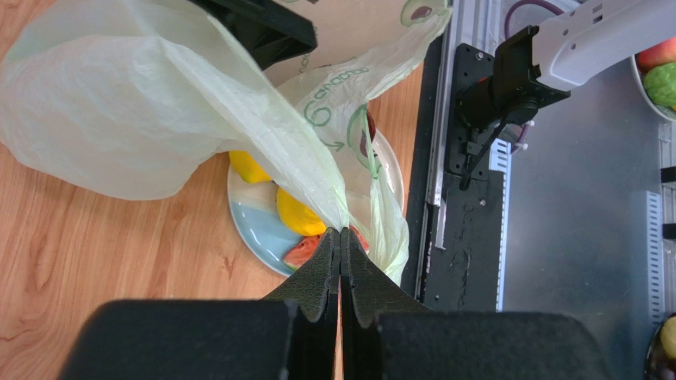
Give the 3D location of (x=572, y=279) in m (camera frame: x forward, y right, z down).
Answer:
(0.539, 0.366, 0.140)

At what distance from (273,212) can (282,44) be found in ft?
0.611

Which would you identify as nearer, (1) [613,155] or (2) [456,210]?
(2) [456,210]

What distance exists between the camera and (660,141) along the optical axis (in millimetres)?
676

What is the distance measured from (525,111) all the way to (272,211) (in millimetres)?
307

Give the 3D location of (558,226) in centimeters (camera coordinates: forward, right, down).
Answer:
(54.4, 34.6, 5.8)

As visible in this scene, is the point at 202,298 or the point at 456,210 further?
the point at 456,210

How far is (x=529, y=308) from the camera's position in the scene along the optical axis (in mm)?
500

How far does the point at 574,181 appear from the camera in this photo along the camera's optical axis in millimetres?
572

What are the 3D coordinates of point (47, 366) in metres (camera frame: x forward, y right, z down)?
(0.303, -0.251, 0.152)

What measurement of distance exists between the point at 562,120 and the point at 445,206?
11.38 inches

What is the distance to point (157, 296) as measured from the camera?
34.0 centimetres

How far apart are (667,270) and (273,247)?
724 millimetres

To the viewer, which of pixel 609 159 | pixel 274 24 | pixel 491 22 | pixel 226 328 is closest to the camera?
pixel 226 328

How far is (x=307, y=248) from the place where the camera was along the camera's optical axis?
1.230 ft

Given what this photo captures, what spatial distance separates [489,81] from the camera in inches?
17.48

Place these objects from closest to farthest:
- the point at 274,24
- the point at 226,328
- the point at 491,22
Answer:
the point at 226,328 → the point at 274,24 → the point at 491,22

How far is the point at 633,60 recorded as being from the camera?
64.2cm

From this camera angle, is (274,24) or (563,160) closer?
(274,24)

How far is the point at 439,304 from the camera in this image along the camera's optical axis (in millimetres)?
450

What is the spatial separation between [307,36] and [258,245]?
0.217 meters

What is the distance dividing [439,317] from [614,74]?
0.834m

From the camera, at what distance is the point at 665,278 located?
24.62 inches
